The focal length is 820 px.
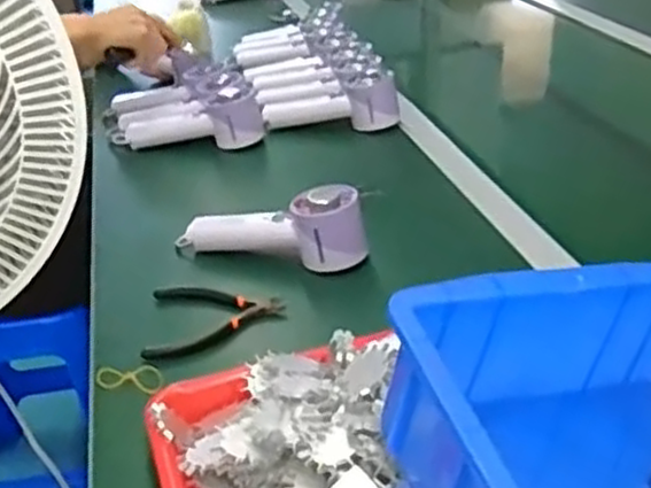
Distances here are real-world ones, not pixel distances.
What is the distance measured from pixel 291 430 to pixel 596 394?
0.600ft

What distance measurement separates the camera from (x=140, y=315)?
0.768m

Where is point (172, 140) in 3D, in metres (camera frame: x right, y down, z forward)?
(-0.200, -0.135, 1.078)

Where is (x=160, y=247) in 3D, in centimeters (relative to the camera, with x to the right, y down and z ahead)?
(-17.3, 0.4, 85.5)

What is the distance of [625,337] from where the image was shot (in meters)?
0.481

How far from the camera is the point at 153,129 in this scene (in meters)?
1.082

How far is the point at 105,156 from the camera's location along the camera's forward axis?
1.077m

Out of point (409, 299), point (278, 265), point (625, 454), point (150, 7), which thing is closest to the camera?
point (409, 299)

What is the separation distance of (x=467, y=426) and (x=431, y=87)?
2149 millimetres

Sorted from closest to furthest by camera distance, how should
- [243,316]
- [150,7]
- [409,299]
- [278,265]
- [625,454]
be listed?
[409,299] → [625,454] → [243,316] → [278,265] → [150,7]

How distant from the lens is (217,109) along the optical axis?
1.048 m

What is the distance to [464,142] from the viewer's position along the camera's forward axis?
8.425 ft

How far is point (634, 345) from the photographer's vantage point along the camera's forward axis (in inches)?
19.19

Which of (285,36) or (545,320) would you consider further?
(285,36)

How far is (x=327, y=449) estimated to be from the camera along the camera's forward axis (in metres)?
0.494

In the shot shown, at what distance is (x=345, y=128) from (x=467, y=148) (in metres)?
1.546

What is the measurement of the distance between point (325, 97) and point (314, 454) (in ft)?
2.256

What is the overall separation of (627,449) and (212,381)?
0.935 feet

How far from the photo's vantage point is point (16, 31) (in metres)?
0.548

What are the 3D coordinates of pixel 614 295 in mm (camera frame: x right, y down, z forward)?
(156, 28, 455)

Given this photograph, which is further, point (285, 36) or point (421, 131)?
point (285, 36)

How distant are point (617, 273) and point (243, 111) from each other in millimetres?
677
